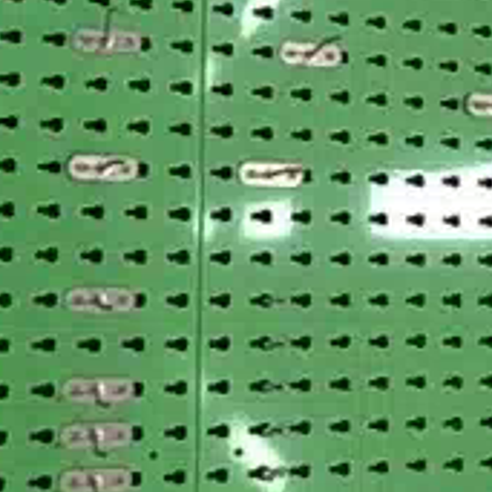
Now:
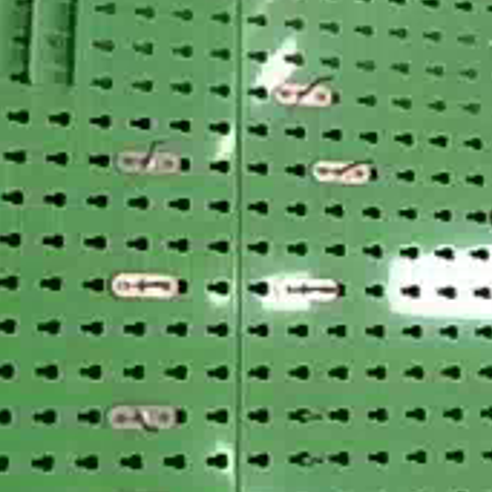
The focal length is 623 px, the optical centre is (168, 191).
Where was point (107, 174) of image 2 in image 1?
[64, 53]
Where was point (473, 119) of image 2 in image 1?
[449, 2]
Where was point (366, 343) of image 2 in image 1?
[331, 230]
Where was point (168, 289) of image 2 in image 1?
[128, 171]
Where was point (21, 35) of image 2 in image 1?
out of view
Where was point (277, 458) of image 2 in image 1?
[238, 342]
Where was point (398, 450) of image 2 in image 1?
[360, 335]
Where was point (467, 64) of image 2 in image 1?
out of view
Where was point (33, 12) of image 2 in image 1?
out of view
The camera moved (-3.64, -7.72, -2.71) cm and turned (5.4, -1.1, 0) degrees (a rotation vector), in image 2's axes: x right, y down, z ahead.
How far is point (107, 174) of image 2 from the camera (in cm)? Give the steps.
Same point in image 1: (64, 53)
Lens distortion: small
With the camera's turn undone = (64, 53) rotated by (-5.4, 1.1, 0) degrees = (78, 114)
Disparity in y = 114 − 174 = -60 px
Pixels from centre = 114 − 191 = -77 px
Depth = (focal length × move down − pixels from centre × move ahead) / disparity = (623 × (-7.72) − (-77) × (-2.71)) / (-60) = (-4809.56 − 208.67) / (-60) = -5018.23 / (-60) = 83.6 cm
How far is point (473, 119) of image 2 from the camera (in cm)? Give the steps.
Same point in image 1: (449, 2)
Lens distortion: small
With the camera's turn undone = (449, 2) rotated by (-5.4, 1.1, 0) degrees = (457, 63)
Disparity in y = 63 − 119 = -56 px
Pixels from centre = 63 − 191 = -128 px
Depth = (focal length × move down − pixels from centre × move ahead) / disparity = (623 × (-7.72) − (-128) × (-2.71)) / (-56) = (-4809.56 − 346.88) / (-56) = -5156.44 / (-56) = 92.1 cm
